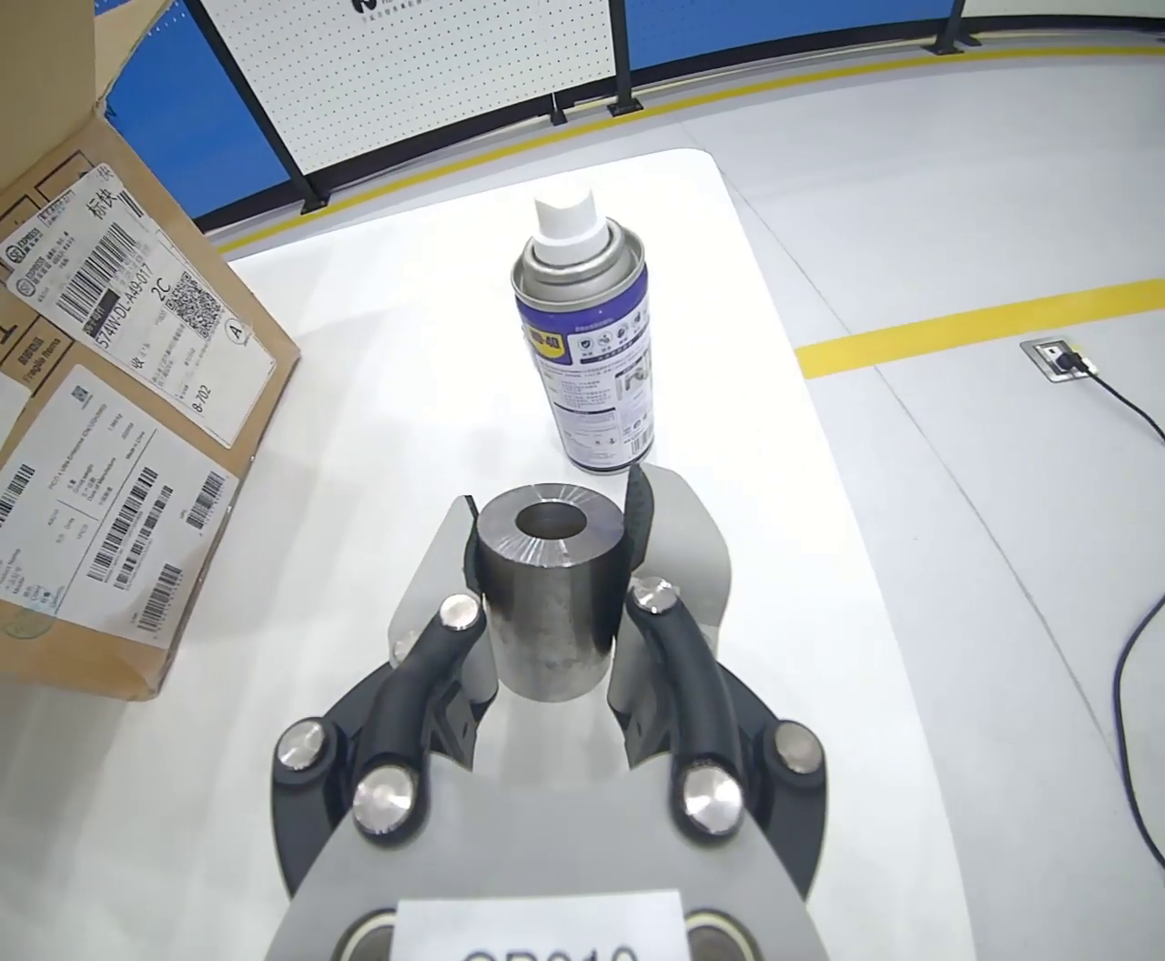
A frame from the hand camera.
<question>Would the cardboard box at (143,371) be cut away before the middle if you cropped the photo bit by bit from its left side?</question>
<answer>yes</answer>
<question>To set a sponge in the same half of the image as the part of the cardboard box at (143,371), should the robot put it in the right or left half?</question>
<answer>left</answer>
